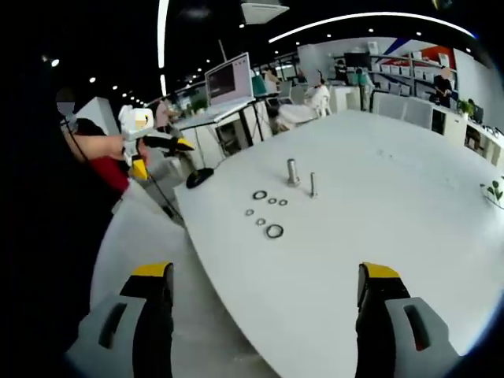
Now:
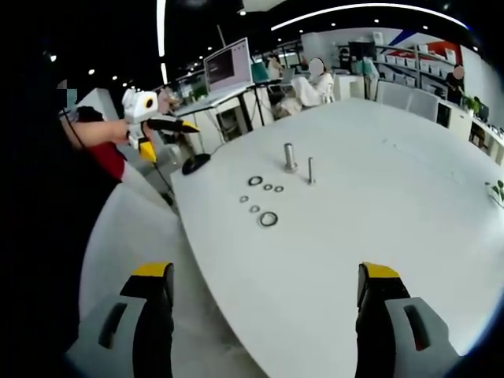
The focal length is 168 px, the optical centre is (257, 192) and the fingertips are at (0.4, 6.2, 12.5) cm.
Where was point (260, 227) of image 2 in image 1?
[267, 239]
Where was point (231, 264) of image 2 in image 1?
[240, 274]
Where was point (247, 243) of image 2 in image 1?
[254, 254]
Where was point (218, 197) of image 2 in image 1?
[224, 210]
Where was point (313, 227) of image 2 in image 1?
[317, 238]
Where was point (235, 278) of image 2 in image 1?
[244, 286]
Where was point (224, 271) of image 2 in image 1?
[233, 279]
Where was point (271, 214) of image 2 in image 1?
[277, 227]
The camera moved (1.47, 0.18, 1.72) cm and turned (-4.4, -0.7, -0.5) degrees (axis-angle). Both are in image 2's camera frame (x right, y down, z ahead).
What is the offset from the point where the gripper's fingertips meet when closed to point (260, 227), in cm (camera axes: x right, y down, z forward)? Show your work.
In image 1: (267, 239)
Lens distortion: small
Corrected for the turn = (267, 239) rotated by (4.4, 0.7, 0.5) degrees = (269, 225)
Parallax in x = 269 - 260 = 9 px, too small to triangulate
Depth ≈ 28.0 cm
Right of the camera = (x - centre x) * depth / focal length = (260 - 257) * 28.0 / 168 = 0.5 cm
Down from the camera = (y - centre y) * depth / focal length = (227 - 192) * 28.0 / 168 = 5.8 cm
Offset = (right, down, depth) - fingertips = (0.5, 5.8, 28.0) - (0.4, 6.2, 12.5) = (0.1, -0.4, 15.5) cm
If I closed now, would that point be between the fingertips? no
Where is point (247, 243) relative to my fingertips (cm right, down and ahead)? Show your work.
In image 1: (254, 254)
Lens distortion: small
Corrected for the turn = (254, 254) rotated by (4.4, 0.7, 0.5) degrees = (256, 240)
Parallax in x = 256 - 247 = 9 px, too small to triangulate
Depth ≈ 26.1 cm
Right of the camera ≈ -1.6 cm
Down from the camera ≈ 8.3 cm
Offset = (right, down, depth) - fingertips = (-1.6, 8.3, 26.1) - (0.4, 6.2, 12.5) = (-2.0, 2.1, 13.6) cm
If I closed now, would that point be between the fingertips? no
